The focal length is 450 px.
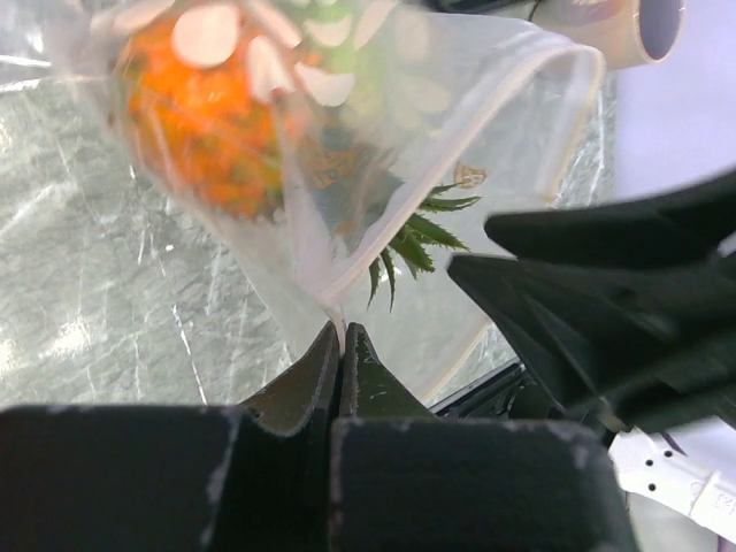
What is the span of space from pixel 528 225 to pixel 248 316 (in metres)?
0.24

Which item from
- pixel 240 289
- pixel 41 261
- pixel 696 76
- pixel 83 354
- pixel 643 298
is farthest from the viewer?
pixel 696 76

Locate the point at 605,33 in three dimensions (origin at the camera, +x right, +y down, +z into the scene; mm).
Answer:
(223, -229, 415)

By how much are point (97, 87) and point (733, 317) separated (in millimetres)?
340

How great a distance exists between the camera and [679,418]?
159 mm

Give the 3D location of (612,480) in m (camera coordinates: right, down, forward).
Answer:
(0.017, 0.014, 0.032)

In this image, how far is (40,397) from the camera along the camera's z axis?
0.30m

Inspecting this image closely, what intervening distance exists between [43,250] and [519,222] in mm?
286

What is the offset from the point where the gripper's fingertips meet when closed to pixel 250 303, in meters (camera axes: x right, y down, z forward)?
(-0.089, 0.002, 0.219)

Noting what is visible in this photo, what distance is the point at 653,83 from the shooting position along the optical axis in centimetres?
59.8

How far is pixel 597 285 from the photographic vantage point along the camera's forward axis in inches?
6.09

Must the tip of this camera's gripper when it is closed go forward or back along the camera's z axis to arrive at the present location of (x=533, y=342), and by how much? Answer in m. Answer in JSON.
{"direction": "forward", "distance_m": 0.044}

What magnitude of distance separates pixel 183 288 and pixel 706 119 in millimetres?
648

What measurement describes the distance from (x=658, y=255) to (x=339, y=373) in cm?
14.7

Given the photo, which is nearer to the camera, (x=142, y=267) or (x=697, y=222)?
(x=697, y=222)

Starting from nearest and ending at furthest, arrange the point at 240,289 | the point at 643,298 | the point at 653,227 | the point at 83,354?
the point at 643,298 → the point at 653,227 → the point at 83,354 → the point at 240,289

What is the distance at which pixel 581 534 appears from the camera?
0.03 meters

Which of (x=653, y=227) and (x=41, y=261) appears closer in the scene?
(x=653, y=227)

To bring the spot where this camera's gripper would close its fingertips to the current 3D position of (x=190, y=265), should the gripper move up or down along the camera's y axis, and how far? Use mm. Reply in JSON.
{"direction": "up", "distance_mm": 28}

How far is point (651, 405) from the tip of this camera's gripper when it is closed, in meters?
0.12

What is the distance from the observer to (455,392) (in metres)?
0.54

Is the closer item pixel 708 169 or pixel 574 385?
pixel 574 385

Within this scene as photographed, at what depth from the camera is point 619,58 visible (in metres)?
0.42

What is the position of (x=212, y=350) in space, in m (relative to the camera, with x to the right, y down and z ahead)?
(-0.123, 0.057, 0.359)

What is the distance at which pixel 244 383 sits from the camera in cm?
38.1

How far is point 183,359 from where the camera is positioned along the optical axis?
0.35 metres

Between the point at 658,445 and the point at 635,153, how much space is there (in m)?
0.40
